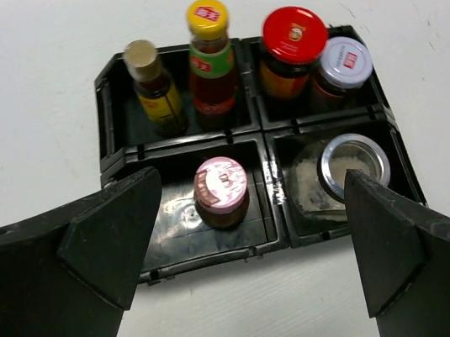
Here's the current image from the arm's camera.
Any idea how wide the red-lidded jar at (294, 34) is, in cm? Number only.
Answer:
6.2
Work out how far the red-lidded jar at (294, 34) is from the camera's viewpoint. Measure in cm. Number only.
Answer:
32.4
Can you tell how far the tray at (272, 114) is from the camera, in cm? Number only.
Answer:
36.5
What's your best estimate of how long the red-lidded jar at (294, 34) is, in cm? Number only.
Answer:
10.2
